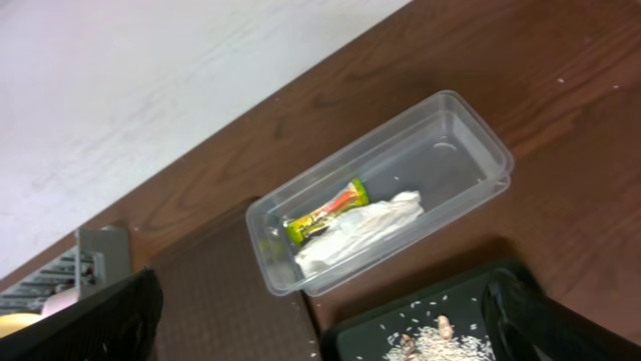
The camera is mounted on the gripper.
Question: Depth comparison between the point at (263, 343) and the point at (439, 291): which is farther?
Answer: I think the point at (263, 343).

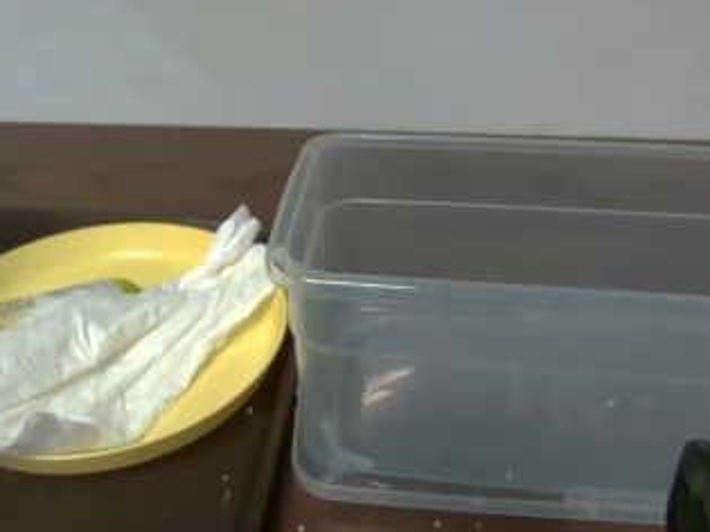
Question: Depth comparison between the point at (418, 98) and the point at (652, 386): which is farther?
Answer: I think the point at (418, 98).

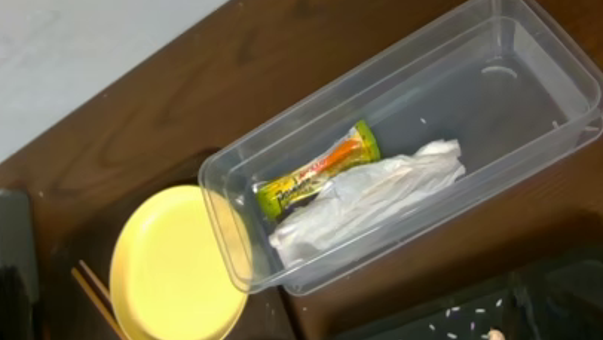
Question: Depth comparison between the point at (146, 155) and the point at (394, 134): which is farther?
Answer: I think the point at (146, 155).

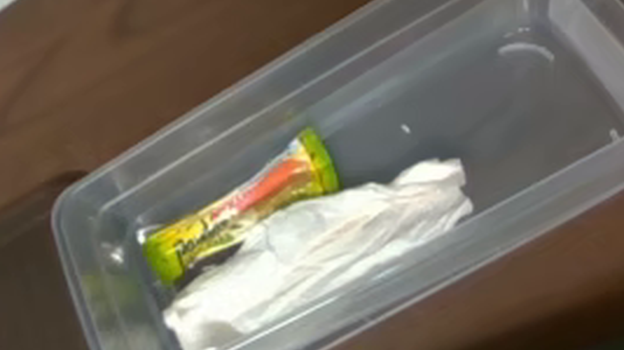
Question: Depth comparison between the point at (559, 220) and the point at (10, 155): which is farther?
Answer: I think the point at (10, 155).

